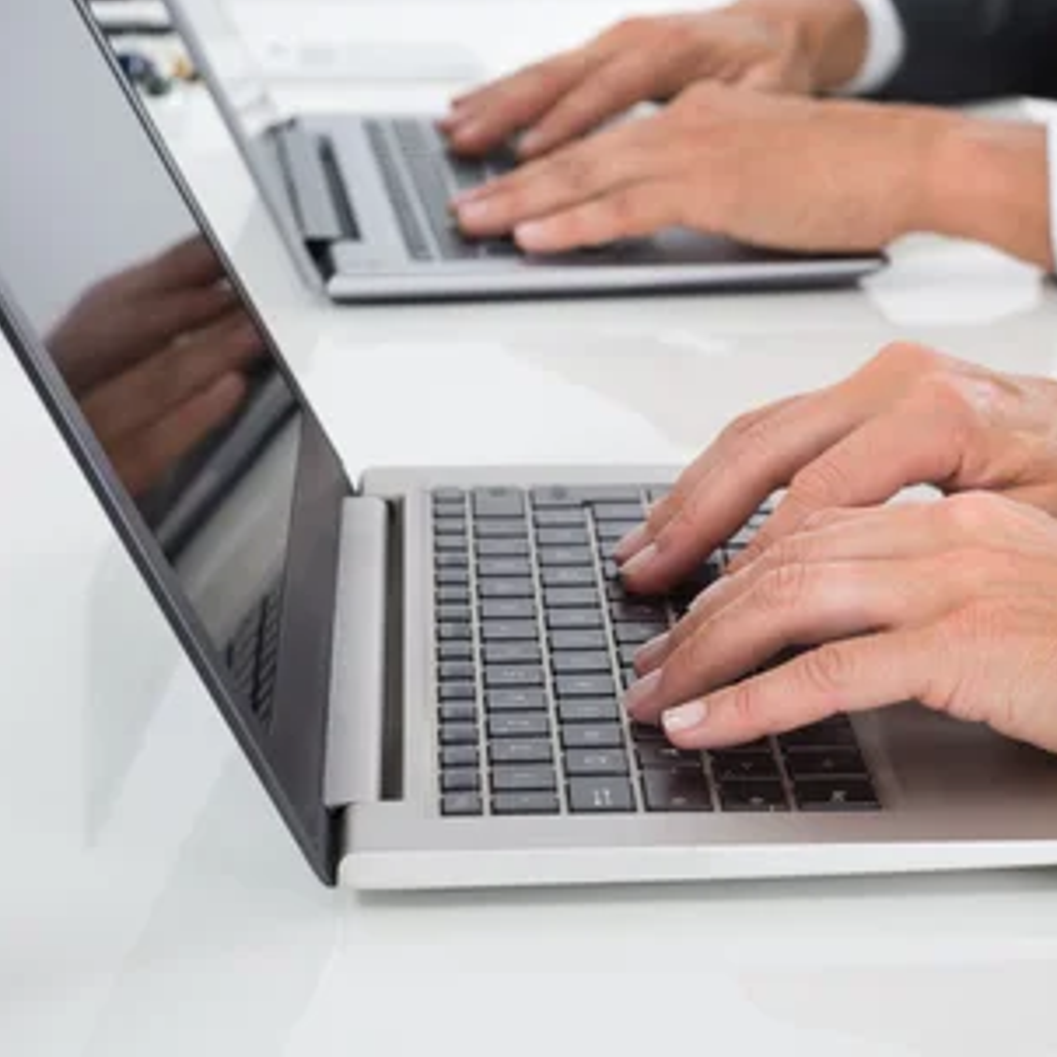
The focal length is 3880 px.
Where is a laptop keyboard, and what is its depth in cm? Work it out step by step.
Location: (579, 673)
Edge pixels: (435, 554), (859, 810)
Apparent span = sqrt((859 - 435)^2 + (810 - 554)^2) = 495 px
Actual span ≈ 13.1 cm
Depth = focal length * actual span / apparent span = 3880 * 13.1 / 495 = 102.7 cm
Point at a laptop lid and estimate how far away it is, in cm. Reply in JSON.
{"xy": [124, 320], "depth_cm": 99.1}
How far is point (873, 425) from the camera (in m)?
1.106
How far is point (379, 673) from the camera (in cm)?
103.1
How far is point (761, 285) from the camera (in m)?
1.389
